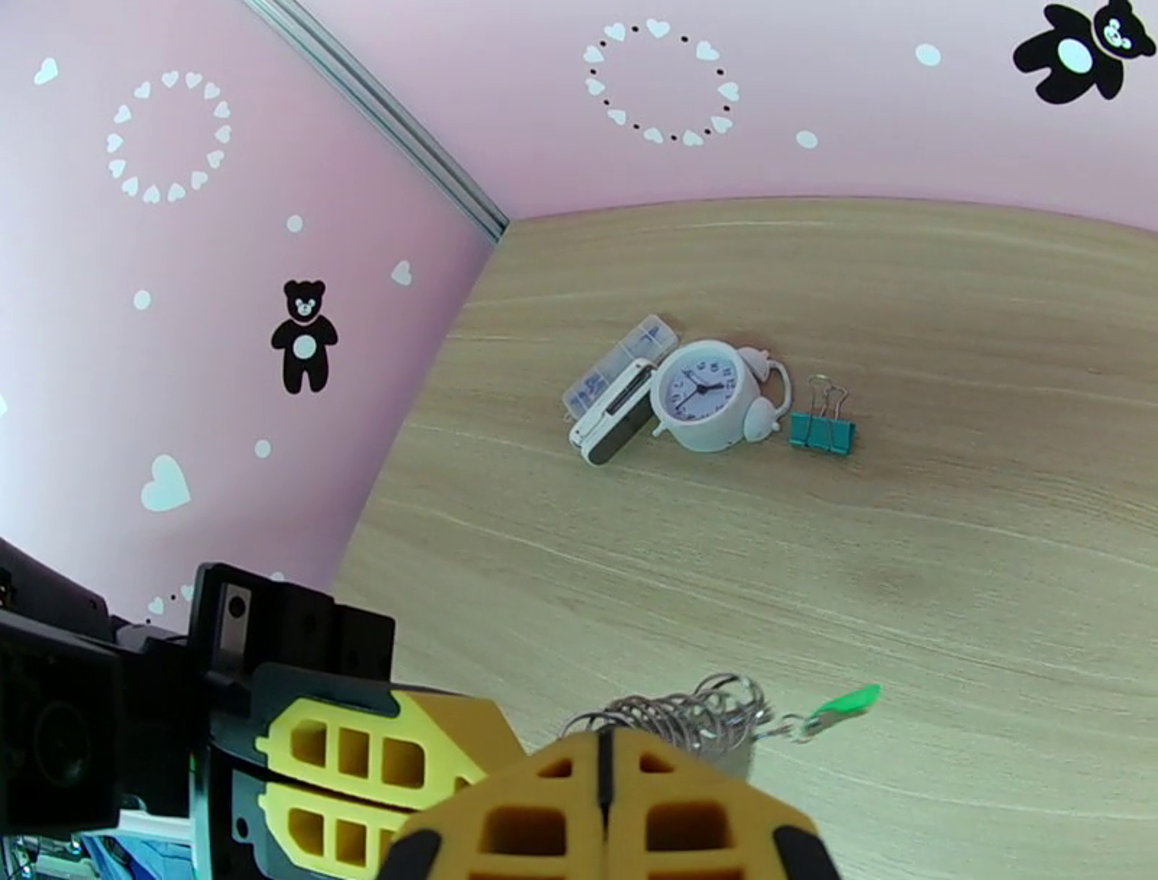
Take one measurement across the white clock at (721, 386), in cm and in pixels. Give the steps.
Actual span ≈ 8.9 cm
Endpoints: (721, 342), (721, 449)
Apparent span = 449 − 342 = 107 px
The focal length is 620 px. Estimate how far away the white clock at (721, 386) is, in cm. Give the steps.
Distance = focal length × actual span / apparent span = 620 × 8.9 / 107 = 51.6 cm
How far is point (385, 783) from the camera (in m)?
0.105
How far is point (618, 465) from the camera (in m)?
0.554
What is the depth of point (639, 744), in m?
0.082
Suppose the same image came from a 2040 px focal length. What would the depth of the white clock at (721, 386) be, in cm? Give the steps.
Distance = focal length × actual span / apparent span = 2040 × 8.9 / 107 = 169.7 cm
